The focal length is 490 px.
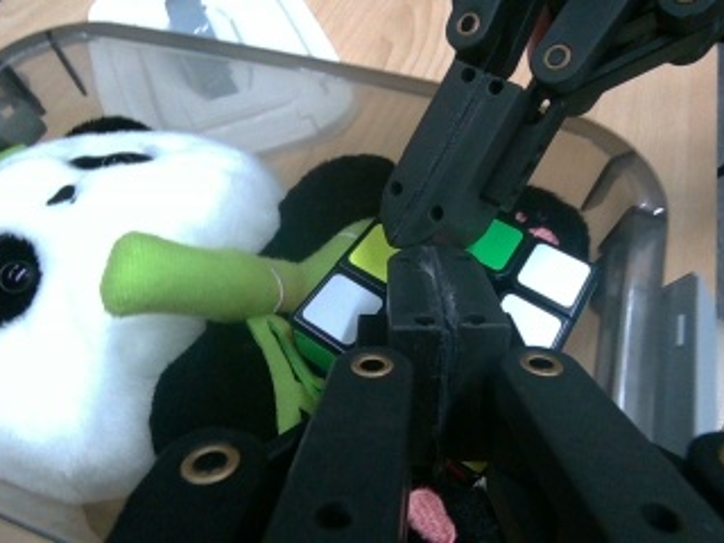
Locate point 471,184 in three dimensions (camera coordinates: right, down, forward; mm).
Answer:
(20, -16, 89)

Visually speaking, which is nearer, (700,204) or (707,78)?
(700,204)

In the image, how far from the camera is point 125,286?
103 mm

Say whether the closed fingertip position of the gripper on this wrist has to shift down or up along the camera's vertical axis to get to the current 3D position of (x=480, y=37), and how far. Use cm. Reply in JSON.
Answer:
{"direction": "up", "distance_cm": 5.8}

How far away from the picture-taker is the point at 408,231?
0.315 feet

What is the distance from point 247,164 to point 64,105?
84mm

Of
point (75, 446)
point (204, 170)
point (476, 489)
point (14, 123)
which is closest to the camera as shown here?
point (476, 489)

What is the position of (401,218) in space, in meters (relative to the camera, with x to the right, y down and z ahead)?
(0.008, -0.010, 0.096)

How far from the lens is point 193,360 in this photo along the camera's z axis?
0.428 feet

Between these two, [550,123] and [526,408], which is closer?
[526,408]

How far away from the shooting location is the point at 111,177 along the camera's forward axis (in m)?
0.154

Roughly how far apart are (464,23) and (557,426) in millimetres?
90

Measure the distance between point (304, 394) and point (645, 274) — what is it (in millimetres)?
98

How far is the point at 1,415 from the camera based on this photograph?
134 millimetres

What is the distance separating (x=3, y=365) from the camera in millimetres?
136

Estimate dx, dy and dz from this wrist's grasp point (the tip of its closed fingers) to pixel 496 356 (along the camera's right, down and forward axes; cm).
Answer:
(0.6, 0.5, -3.9)

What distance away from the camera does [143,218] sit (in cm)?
14.4

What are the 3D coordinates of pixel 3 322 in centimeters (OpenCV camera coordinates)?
(-9.9, 1.4, 14.0)

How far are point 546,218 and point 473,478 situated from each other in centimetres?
8.7

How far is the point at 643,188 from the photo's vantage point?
0.456 ft

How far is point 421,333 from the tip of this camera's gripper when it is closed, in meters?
0.040

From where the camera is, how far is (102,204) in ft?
0.477

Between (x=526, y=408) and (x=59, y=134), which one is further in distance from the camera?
(x=59, y=134)

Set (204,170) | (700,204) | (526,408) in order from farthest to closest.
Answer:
(700,204) → (204,170) → (526,408)

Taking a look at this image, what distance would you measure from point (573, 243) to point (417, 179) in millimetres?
71

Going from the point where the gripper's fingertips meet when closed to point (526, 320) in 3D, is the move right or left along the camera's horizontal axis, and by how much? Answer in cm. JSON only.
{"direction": "right", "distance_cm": 1.8}
